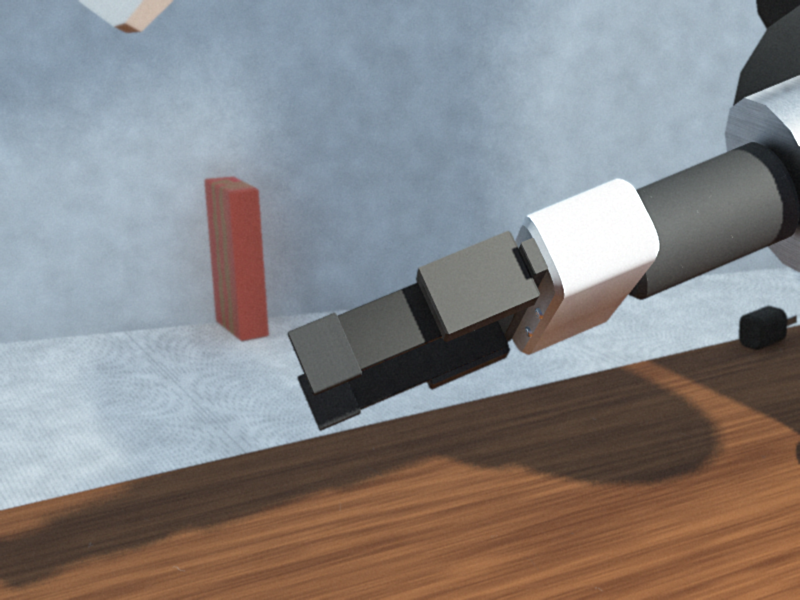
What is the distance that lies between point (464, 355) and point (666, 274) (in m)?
0.102

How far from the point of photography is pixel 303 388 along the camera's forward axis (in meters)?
0.603

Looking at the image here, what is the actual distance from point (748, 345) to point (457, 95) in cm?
208.6

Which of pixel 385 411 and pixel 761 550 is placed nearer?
pixel 761 550

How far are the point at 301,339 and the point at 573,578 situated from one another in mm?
258

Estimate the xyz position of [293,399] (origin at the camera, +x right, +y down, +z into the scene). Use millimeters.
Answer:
(-208, 194, 2612)

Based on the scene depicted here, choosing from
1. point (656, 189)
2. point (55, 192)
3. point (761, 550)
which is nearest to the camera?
point (656, 189)

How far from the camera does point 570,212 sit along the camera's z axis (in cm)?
51.8

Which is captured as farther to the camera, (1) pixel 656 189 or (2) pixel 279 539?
(2) pixel 279 539

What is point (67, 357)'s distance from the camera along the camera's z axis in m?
2.892

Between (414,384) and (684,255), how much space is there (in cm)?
13.4

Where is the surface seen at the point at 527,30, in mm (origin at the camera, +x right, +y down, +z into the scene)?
(288, -609, 3023)

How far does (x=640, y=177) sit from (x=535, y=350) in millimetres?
2635

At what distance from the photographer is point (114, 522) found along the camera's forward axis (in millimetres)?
780

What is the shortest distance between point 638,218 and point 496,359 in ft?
0.414

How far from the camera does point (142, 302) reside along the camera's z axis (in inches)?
119.42

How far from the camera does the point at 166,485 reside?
0.825 m

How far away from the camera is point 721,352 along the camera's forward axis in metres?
1.011

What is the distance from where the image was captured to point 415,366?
60.9 centimetres

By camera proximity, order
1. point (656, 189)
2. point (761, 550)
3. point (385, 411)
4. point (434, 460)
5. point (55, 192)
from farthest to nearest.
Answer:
1. point (55, 192)
2. point (385, 411)
3. point (434, 460)
4. point (761, 550)
5. point (656, 189)

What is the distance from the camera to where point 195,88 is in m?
2.916

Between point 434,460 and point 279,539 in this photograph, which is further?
point 434,460

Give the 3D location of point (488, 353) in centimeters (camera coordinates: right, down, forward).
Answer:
(4.0, 2.4, 61.2)
